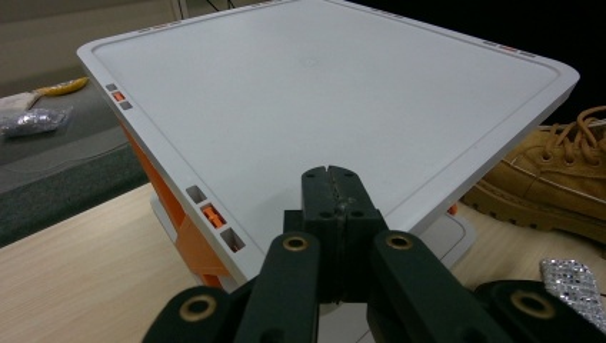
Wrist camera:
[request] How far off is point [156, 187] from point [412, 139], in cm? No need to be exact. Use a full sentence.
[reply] Taking depth into account, point [412, 139] and point [156, 187] are 15cm apart.
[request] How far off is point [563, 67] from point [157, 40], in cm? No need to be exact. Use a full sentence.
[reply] Taking depth into account, point [157, 40] and point [563, 67] are 28cm apart.
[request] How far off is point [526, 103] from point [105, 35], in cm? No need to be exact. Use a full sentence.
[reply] Taking depth into account, point [105, 35] and point [526, 103] are 144cm apart.
